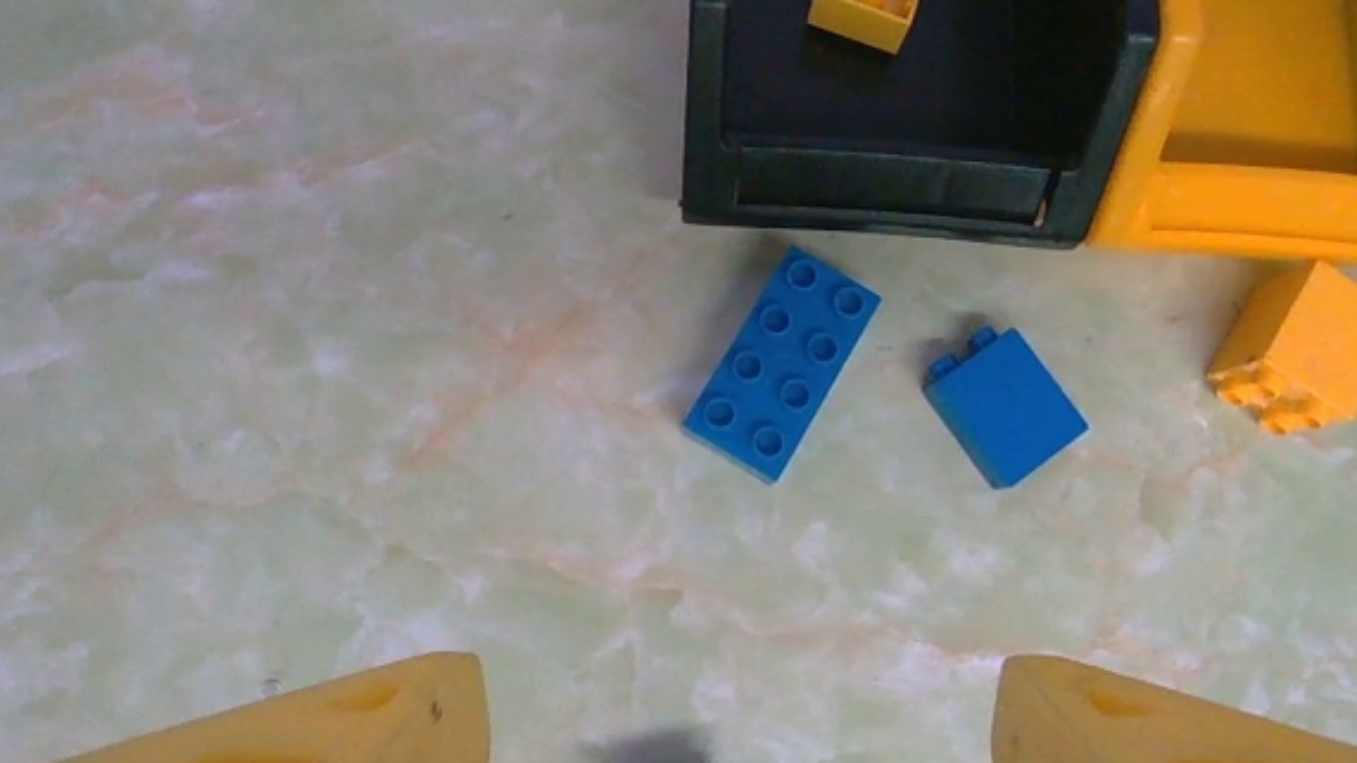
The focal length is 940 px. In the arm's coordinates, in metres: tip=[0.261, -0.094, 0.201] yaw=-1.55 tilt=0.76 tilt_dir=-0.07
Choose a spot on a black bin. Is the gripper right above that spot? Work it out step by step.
Black bin: at (980, 131)
Spot straight below the gripper: (687, 602)
Gap right in the image: about 0.093 m
Gap up in the image: about 0.152 m
Image right, in the arm's axes = (cos(yaw), sin(yaw)) = (cos(-1.55), sin(-1.55)) = (0.021, -1.000)
Image up, in the arm's axes = (-sin(yaw), cos(yaw)) = (1.000, 0.021)
Move = gap right * image right + gap up * image up = 0.093 * (0.021, -1.000) + 0.152 * (1.000, 0.021) = (0.154, -0.090) m
Target = tip + move = (0.261, -0.094) + (0.154, -0.090) = (0.415, -0.184) m
Distance to move = sqrt(0.154^2 + (-0.090)^2) = 0.178 m
Lined up (within 0.02 m)? 0.178 >= 0.02, so no
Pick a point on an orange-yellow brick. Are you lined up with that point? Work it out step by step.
Orange-yellow brick: at (1303, 357)
Spot straight below the gripper: (687, 602)
Gap right in the image: about 0.179 m
Gap up in the image: about 0.073 m
Image right, in the arm's axes = (cos(yaw), sin(yaw)) = (cos(-1.55), sin(-1.55)) = (0.021, -1.000)
Image up, in the arm's axes = (-sin(yaw), cos(yaw)) = (1.000, 0.021)
Move = gap right * image right + gap up * image up = 0.179 * (0.021, -1.000) + 0.073 * (1.000, 0.021) = (0.077, -0.177) m
Target = tip + move = (0.261, -0.094) + (0.077, -0.177) = (0.338, -0.271) m
Distance to move = sqrt(0.077^2 + (-0.177)^2) = 0.193 m
Lined up (within 0.02 m)? 0.193 >= 0.02, so no
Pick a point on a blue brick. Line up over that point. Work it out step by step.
Blue brick: at (759, 405)
Spot straight below the gripper: (687, 602)
Gap right in the image: about 0.019 m
Gap up in the image: about 0.057 m
Image right, in the arm's axes = (cos(yaw), sin(yaw)) = (cos(-1.55), sin(-1.55)) = (0.021, -1.000)
Image up, in the arm's axes = (-sin(yaw), cos(yaw)) = (1.000, 0.021)
Move = gap right * image right + gap up * image up = 0.019 * (0.021, -1.000) + 0.057 * (1.000, 0.021) = (0.057, -0.018) m
Target = tip + move = (0.261, -0.094) + (0.057, -0.018) = (0.318, -0.112) m
Distance to move = sqrt(0.057^2 + (-0.018)^2) = 0.060 m
Lined up before the move (within 0.02 m)? 0.060 >= 0.02, so no
